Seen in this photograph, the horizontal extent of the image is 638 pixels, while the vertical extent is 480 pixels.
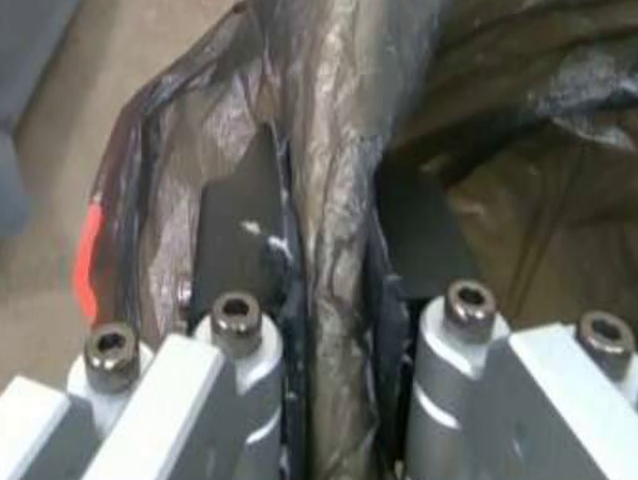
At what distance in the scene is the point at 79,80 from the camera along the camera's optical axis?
0.796 meters

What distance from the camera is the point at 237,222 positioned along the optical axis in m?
0.119

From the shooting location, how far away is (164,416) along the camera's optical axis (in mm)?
80

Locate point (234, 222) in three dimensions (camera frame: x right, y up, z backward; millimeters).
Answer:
(-16, 2, -119)

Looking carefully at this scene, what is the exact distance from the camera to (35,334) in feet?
1.982

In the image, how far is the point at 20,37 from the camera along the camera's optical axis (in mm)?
559

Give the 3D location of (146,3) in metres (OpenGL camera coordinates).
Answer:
(-0.261, 0.269, -0.904)

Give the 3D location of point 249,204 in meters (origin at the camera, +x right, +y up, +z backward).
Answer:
(-0.014, 0.005, -0.123)

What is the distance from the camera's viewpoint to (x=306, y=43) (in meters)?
0.136

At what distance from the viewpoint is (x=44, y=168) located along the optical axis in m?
0.713

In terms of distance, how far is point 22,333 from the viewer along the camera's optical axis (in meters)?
0.603

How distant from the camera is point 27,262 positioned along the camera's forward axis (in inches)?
25.36
